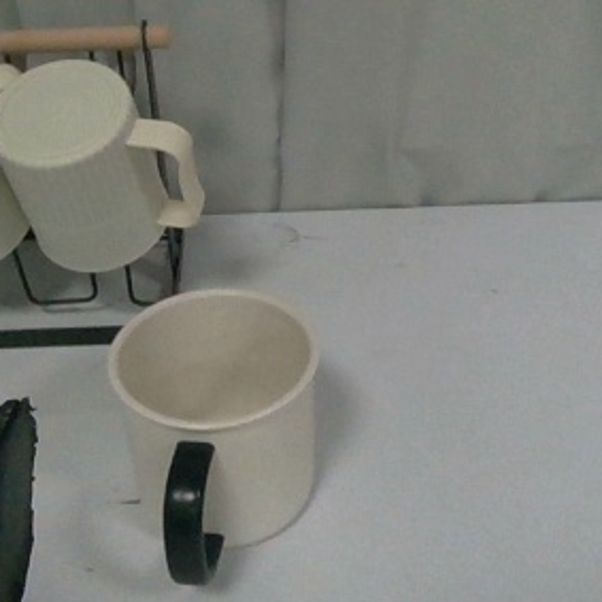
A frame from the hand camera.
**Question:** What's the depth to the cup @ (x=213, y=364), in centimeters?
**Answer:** 44.0 centimeters

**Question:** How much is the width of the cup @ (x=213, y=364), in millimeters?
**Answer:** 81 millimeters

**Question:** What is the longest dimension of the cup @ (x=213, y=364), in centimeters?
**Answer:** 11.8 centimeters

